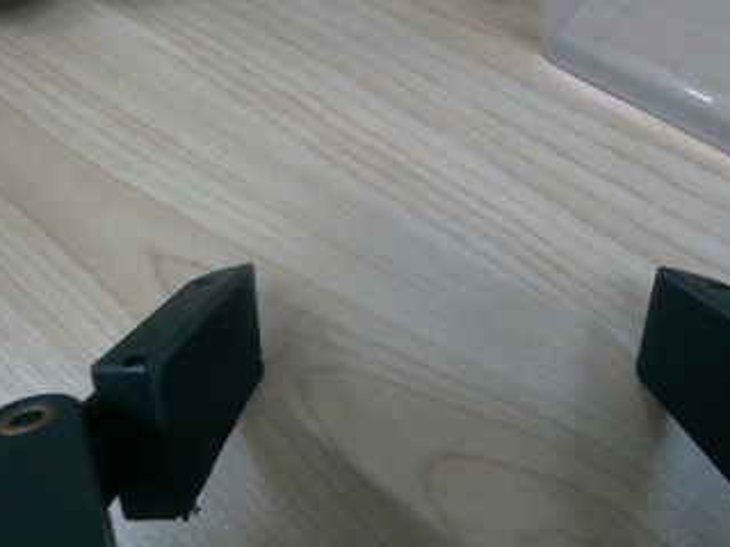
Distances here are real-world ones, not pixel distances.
The direct distance between the point at x=249, y=174 and the point at x=5, y=67 works out to 0.089 m.
The distance between the lens and the point at x=509, y=37 is 0.149 m.
Between the point at x=5, y=67 and the point at x=434, y=479, the more distant from the lens is the point at x=5, y=67.
